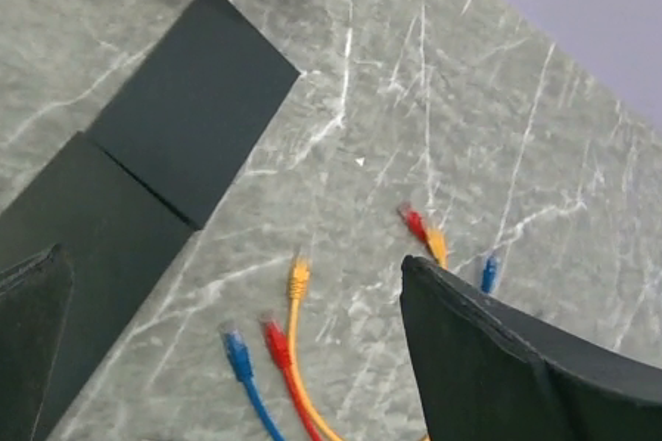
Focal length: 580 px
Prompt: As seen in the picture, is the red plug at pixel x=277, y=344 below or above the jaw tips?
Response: below

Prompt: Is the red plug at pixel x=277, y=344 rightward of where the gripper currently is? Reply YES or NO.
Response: YES

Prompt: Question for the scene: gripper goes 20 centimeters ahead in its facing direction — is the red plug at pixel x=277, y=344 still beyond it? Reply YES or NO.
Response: NO

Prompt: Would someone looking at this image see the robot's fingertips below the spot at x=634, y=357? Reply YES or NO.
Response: NO

